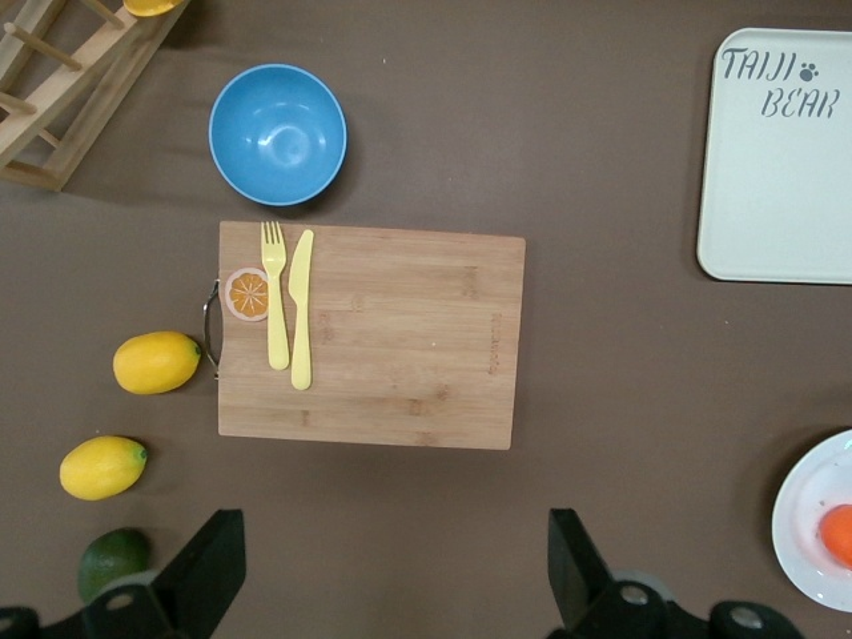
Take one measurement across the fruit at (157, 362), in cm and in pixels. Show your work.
Physical size ≈ 6.4 cm
Edge pixels: (157, 332), (157, 393)
Size in pixels = 393 − 332 = 61 px
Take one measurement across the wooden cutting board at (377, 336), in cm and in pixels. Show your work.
Physical size ≈ 32.2 cm
Edge pixels: (222, 327), (516, 344)
Size in pixels = √((516 − 222)² + (344 − 327)²) = 294 px
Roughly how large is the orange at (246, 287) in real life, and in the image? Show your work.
Physical size ≈ 5.6 cm
Edge pixels: (246, 268), (246, 320)
Size in pixels = 320 − 268 = 52 px
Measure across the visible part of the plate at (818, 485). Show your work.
Physical size ≈ 17.9 cm
Edge pixels: (812, 449), (812, 598)
Size in pixels = 598 − 449 = 149 px
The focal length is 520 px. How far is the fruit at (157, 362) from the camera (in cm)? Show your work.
Depth = focal length × physical size ÷ size in pixels = 520 × 6.4 ÷ 61 = 54.6 cm
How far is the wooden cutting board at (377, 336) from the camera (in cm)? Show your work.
Depth = focal length × physical size ÷ size in pixels = 520 × 32.2 ÷ 294 = 57.0 cm
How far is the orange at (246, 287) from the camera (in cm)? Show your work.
Depth = focal length × physical size ÷ size in pixels = 520 × 5.6 ÷ 52 = 56.0 cm
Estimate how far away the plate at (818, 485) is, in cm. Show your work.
Depth = focal length × physical size ÷ size in pixels = 520 × 17.9 ÷ 149 = 62.5 cm
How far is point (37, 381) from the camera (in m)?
0.58
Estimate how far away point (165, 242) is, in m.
0.57
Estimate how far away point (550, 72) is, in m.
0.56
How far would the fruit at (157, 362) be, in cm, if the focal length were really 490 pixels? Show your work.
Depth = focal length × physical size ÷ size in pixels = 490 × 6.4 ÷ 61 = 51.4 cm
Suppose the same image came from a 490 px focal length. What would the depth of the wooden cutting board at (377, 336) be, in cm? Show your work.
Depth = focal length × physical size ÷ size in pixels = 490 × 32.2 ÷ 294 = 53.7 cm
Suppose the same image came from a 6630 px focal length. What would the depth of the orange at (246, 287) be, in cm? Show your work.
Depth = focal length × physical size ÷ size in pixels = 6630 × 5.6 ÷ 52 = 714.0 cm
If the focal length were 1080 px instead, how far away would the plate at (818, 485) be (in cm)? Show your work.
Depth = focal length × physical size ÷ size in pixels = 1080 × 17.9 ÷ 149 = 129.7 cm
